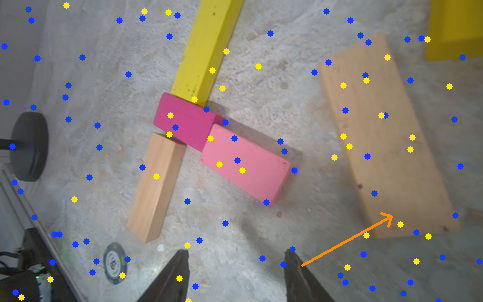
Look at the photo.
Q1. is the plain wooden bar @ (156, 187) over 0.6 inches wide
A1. yes

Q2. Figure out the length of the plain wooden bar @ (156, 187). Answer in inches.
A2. 3.7 inches

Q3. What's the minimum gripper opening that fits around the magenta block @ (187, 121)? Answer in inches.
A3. 1.2 inches

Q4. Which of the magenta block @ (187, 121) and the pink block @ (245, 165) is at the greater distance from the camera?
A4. the magenta block

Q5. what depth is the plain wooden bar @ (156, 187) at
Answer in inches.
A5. 5.9 inches

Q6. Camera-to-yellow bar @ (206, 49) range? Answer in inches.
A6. 5.1 inches

